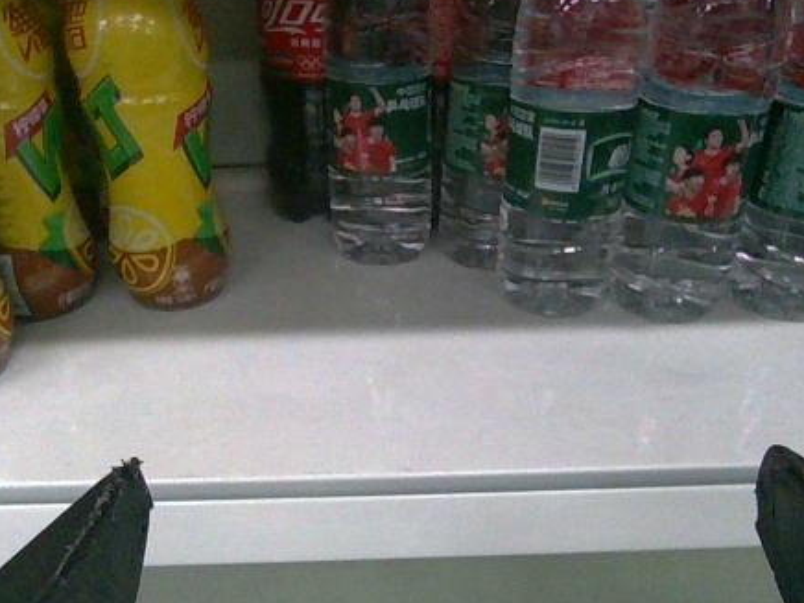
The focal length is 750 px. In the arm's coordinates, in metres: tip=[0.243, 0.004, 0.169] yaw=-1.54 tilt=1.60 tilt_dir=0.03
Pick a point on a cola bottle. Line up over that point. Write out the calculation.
Cola bottle: pixel (294, 54)
Spot straight below the gripper: below the image
Error right in the image ≈ -0.060 m
Error up in the image ≈ 0.406 m
Image right, in the arm's axes = (cos(yaw), sin(yaw)) = (cos(-1.54), sin(-1.54)) = (0.031, -1.000)
Image up, in the arm's axes = (-sin(yaw), cos(yaw)) = (1.000, 0.031)
Move = error right * image right + error up * image up = -0.060 * (0.031, -1.000) + 0.406 * (1.000, 0.031) = (0.404, 0.073) m
Target = tip + move = (0.243, 0.004) + (0.404, 0.073) = (0.647, 0.077) m
Distance to move = sqrt(0.404^2 + 0.073^2) = 0.411 m
Lined up before moving (within 0.02 m)? 0.411 >= 0.02, so no
